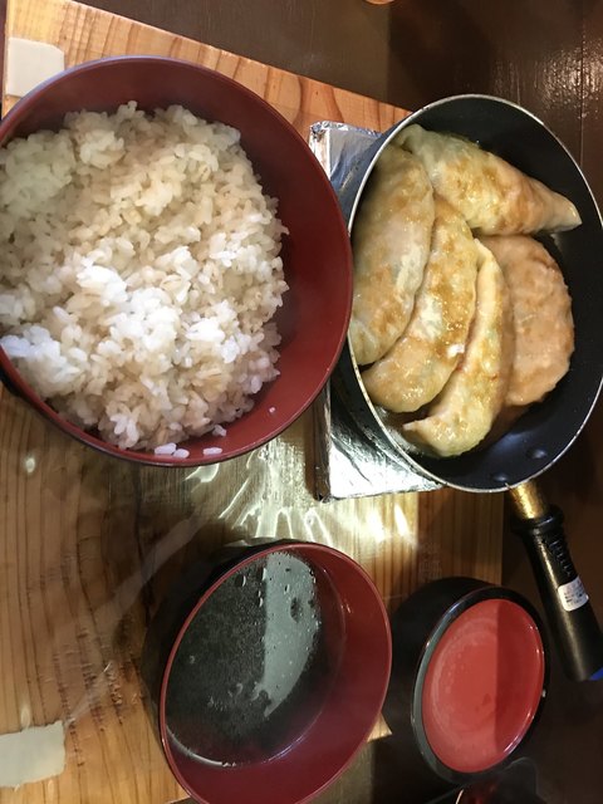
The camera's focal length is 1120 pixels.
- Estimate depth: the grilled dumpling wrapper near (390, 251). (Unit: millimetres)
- approximately 468 mm
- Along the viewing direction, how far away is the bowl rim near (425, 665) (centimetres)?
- approximately 49.8 cm
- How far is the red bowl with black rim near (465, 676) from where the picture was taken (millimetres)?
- approximately 525 mm
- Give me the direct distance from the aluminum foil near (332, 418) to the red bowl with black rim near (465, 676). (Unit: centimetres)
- approximately 14.4 cm
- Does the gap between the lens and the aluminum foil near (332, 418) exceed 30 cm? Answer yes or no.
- yes
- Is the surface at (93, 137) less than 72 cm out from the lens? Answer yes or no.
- yes
